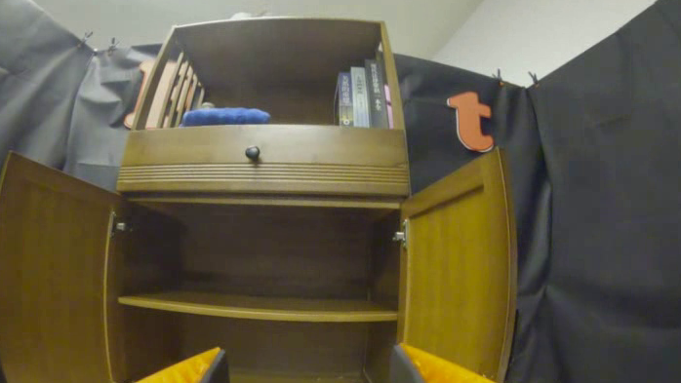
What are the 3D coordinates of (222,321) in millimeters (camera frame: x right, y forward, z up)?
(-352, 818, -444)

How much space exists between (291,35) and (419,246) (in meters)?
0.76

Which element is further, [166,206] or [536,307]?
[536,307]

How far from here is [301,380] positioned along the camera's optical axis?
721 millimetres

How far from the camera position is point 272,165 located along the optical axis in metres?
0.56

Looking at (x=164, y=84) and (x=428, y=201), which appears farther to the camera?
(x=164, y=84)

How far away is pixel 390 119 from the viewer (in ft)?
2.26

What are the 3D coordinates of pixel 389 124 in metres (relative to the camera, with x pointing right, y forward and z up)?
(0.115, 0.696, 0.176)

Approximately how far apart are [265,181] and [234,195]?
0.07 meters

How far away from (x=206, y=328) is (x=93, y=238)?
1.815ft

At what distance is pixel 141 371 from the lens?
0.49 meters

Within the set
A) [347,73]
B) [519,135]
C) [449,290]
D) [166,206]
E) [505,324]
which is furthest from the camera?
[519,135]

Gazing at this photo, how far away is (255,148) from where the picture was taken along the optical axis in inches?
21.89

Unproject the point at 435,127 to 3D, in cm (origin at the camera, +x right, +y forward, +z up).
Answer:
(38.4, 119.1, 29.7)

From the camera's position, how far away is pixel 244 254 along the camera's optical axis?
87.0 cm

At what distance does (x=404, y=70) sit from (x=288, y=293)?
110.6 cm

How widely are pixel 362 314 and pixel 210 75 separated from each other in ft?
3.17

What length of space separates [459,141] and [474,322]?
1031mm

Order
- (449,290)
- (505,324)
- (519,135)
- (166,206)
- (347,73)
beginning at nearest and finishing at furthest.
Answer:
(505,324) → (449,290) → (166,206) → (347,73) → (519,135)

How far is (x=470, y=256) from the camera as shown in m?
0.33

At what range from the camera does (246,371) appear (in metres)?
0.77

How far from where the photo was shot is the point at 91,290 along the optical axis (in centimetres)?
38.9

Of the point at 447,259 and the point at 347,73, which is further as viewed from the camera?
the point at 347,73
